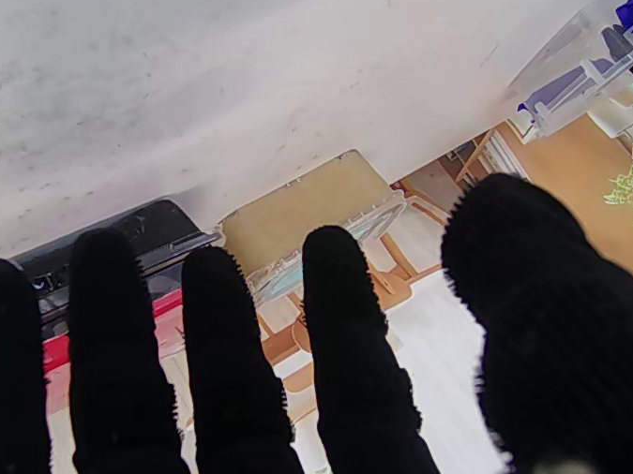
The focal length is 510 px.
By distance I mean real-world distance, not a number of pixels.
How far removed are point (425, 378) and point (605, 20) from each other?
1.332 feet

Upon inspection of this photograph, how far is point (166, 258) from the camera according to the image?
10.23 inches

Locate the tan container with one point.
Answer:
[299, 201]

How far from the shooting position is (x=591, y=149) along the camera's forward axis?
87.7 cm

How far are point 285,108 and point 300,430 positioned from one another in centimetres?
40.1

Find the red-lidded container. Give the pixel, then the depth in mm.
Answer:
[149,223], 273 mm

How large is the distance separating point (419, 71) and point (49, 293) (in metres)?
0.28

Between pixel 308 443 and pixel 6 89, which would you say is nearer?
pixel 6 89

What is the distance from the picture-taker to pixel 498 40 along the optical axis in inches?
16.24

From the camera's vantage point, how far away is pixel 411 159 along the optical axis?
59.4cm

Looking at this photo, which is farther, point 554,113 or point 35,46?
point 554,113

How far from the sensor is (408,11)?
27.8cm

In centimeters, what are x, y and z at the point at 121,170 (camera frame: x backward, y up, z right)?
(-23.5, 3.1, -9.0)

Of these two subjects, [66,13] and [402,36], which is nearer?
[66,13]

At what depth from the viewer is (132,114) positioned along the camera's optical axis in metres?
0.21

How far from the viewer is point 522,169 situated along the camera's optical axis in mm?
849

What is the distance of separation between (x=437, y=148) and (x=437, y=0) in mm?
352

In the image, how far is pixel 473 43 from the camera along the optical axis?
0.39 meters

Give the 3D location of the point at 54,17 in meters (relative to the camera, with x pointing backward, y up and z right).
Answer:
(-0.145, 0.062, -0.074)
